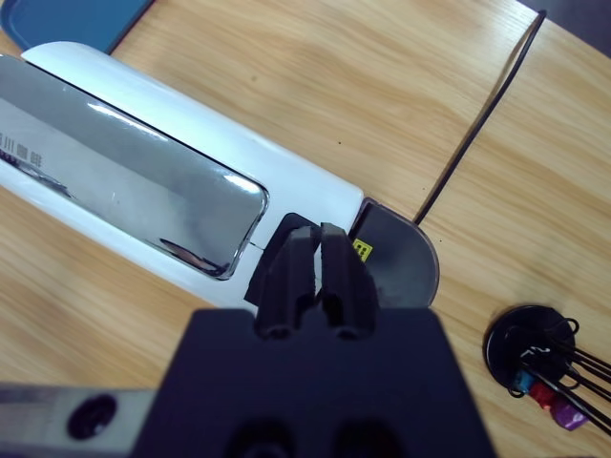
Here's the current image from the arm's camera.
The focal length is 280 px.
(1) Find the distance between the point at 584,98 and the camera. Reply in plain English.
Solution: About 32.3 cm.
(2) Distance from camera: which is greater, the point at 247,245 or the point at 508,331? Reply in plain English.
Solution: Looks like the point at 508,331.
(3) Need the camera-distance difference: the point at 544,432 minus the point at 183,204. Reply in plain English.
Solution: 22.7 cm more distance.
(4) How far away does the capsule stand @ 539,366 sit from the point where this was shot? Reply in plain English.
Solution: It's 31.0 cm away.
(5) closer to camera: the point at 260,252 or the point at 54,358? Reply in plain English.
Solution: Should be the point at 260,252.
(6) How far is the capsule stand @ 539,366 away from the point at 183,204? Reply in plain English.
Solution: I'd say 39.2 cm.
